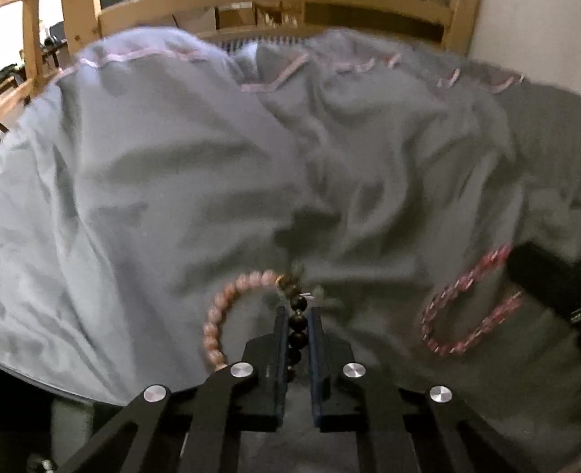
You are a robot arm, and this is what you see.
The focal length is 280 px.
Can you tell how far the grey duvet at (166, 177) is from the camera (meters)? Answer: about 0.173m
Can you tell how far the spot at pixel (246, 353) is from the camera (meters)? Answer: about 0.089m
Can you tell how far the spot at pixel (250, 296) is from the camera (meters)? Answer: about 0.145m
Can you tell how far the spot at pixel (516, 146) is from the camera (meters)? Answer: about 0.264m
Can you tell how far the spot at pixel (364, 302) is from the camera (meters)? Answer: about 0.159m
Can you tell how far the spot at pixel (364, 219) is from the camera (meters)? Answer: about 0.181m
